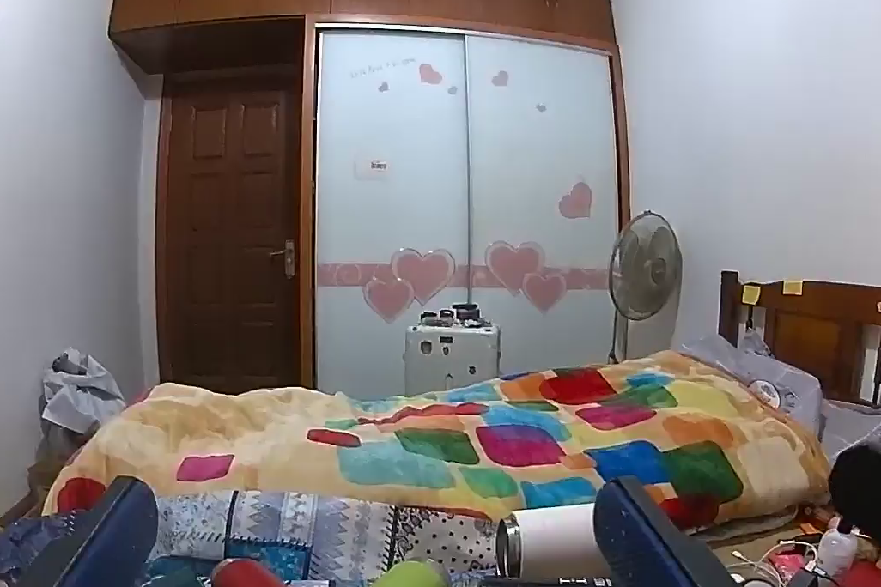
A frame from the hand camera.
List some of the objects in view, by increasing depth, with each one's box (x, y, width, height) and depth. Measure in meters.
- colorful quilt: [46, 352, 783, 177], 0.901 m
- electric fan: [610, 211, 72, 147], 1.858 m
- white suitcase: [404, 324, 97, 72], 2.012 m
- white sliding wardrobe: [315, 28, 304, 370], 2.317 m
- brown wooden door: [157, 82, 142, 311], 2.844 m

